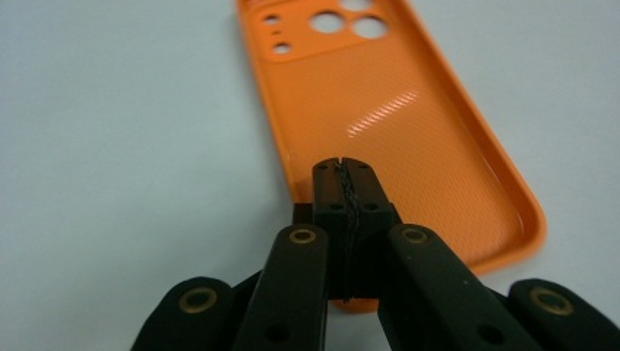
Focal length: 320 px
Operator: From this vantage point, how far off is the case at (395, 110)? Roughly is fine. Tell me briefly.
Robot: Maybe 130 millimetres.
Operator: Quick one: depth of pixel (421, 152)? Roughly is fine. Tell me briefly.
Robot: About 113 millimetres.
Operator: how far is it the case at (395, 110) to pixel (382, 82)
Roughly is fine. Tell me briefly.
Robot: About 15 millimetres, straight-line.
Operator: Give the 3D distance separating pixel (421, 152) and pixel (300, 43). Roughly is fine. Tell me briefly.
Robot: About 77 millimetres, straight-line.
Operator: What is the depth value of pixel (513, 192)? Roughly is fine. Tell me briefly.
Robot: Estimated at 112 millimetres.
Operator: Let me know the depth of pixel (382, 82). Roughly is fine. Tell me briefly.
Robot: Depth: 136 millimetres.
